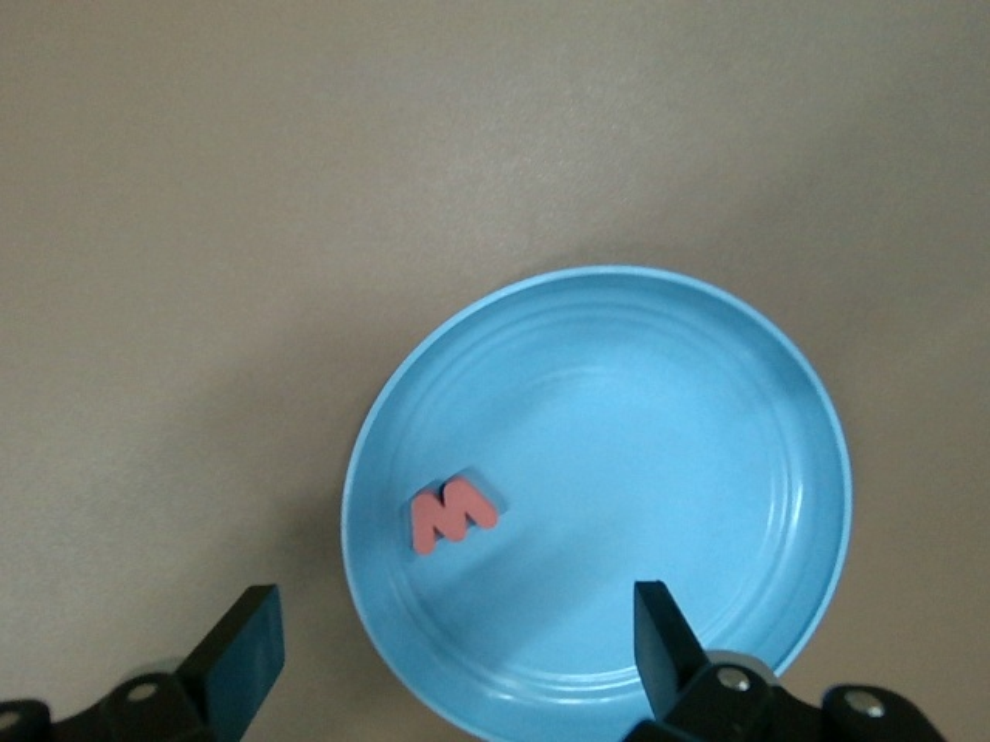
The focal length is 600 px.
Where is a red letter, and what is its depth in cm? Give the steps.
Location: (444, 517)
Opposite edges: (413, 527), (483, 497)
Apparent size = sqrt((483 - 413)^2 + (527 - 497)^2) = 76 px
True size: about 3.0 cm
Depth = focal length * true size / apparent size = 600 * 3.0 / 76 = 23.7 cm
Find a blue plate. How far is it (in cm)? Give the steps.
Location: (647, 433)
Opposite edges: (354, 598), (829, 402)
Apparent size = sqrt((829 - 354)^2 + (598 - 402)^2) = 514 px
True size: about 19.5 cm
Depth = focal length * true size / apparent size = 600 * 19.5 / 514 = 22.8 cm
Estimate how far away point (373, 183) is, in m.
0.231
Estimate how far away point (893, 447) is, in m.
0.260
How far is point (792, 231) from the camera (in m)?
0.245
